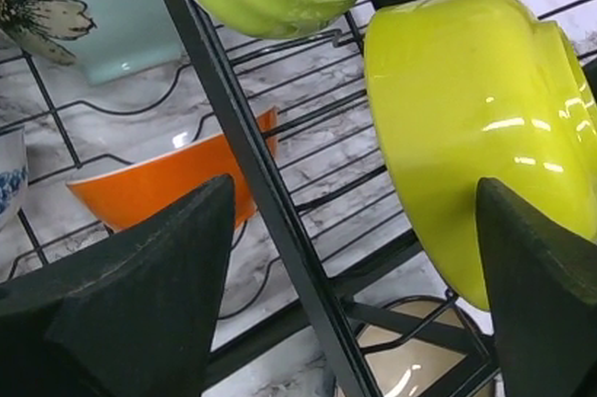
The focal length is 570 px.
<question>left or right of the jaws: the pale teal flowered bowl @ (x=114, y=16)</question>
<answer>left</answer>
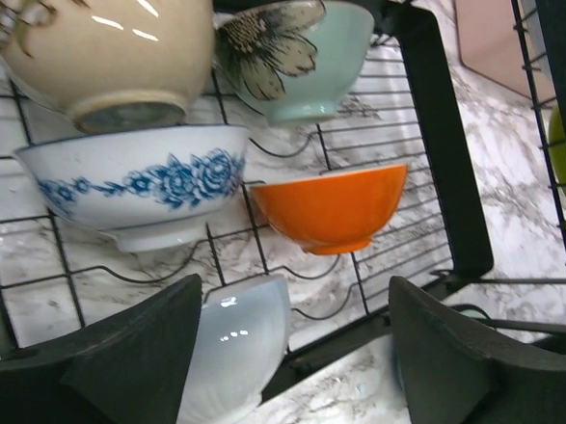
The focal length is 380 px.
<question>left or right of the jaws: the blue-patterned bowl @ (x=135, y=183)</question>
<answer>left</answer>
